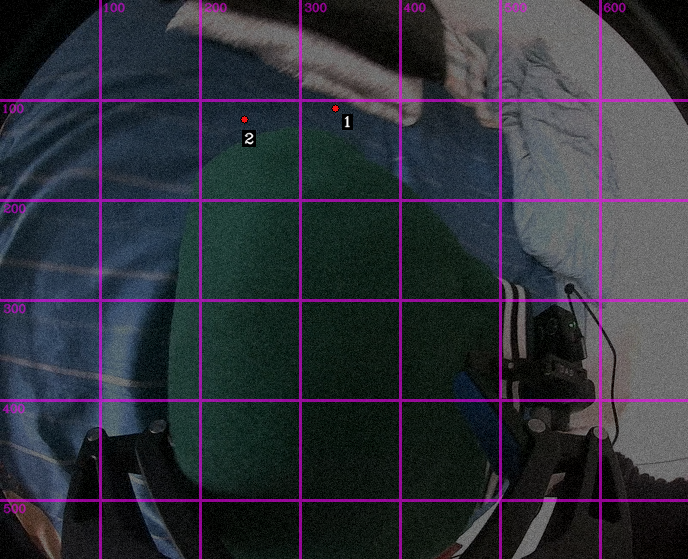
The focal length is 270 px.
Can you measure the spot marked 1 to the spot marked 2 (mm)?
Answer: 116 mm
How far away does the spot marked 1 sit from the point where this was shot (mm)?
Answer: 239 mm
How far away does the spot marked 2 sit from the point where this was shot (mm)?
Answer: 174 mm
